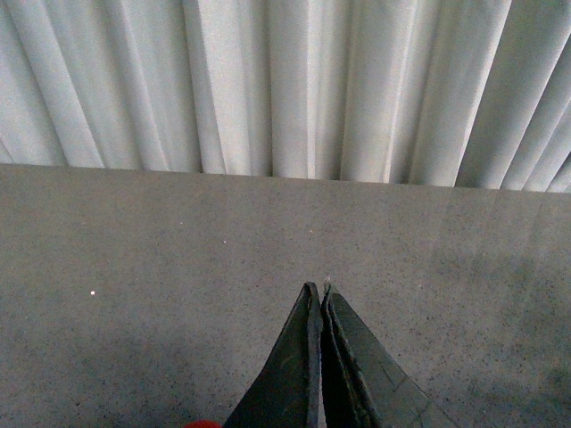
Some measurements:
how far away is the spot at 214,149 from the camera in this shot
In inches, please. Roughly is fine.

25 inches

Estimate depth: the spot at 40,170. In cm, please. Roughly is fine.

70 centimetres

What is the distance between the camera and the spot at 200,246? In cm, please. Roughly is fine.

50 centimetres

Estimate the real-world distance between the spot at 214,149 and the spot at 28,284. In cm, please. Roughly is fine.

35 centimetres

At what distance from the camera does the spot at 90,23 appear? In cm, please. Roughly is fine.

55 centimetres

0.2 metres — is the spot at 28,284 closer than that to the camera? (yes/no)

no

